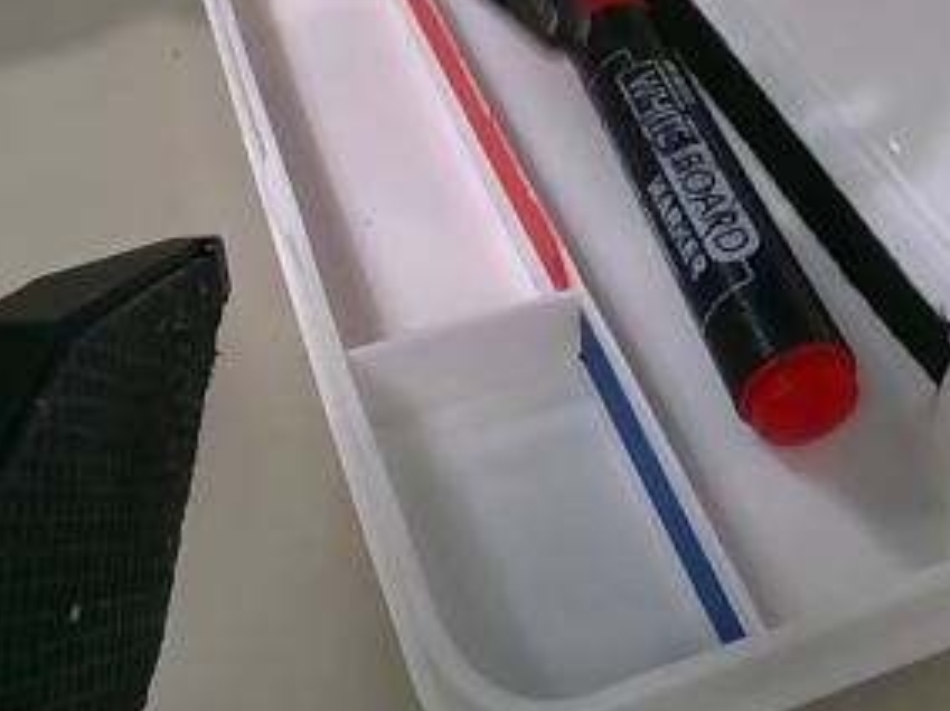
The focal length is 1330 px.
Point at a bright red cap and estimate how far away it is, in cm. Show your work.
Pixel: (803, 397)
Opposite edges: (749, 422), (854, 369)
Span in the image = sqrt((854 - 749)^2 + (422 - 369)^2) = 118 px
True span ≈ 1.5 cm
Distance from the camera = focal length * true span / span in the image = 1330 * 1.5 / 118 = 16.9 cm
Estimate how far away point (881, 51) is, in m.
0.19
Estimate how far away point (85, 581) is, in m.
0.07
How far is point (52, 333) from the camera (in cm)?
7.4
